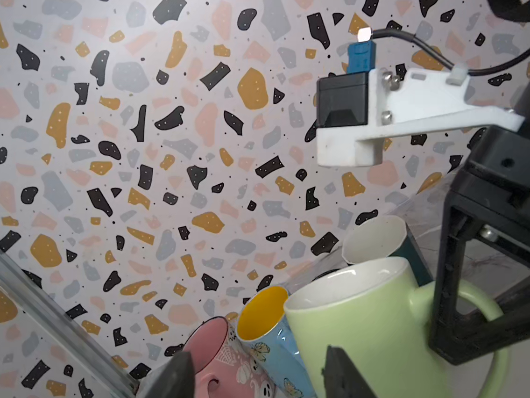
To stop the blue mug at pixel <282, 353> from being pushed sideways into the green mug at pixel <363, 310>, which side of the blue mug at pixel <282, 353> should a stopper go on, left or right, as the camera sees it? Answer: Right.
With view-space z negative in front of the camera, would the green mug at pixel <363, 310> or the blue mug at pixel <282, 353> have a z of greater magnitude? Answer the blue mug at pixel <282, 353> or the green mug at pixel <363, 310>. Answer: The blue mug.
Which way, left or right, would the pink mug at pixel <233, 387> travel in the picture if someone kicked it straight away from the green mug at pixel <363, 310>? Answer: Left.
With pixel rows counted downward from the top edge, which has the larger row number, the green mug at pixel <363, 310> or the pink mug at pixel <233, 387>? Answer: The pink mug.
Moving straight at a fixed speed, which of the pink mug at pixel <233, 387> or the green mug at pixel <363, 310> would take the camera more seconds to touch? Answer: The pink mug.
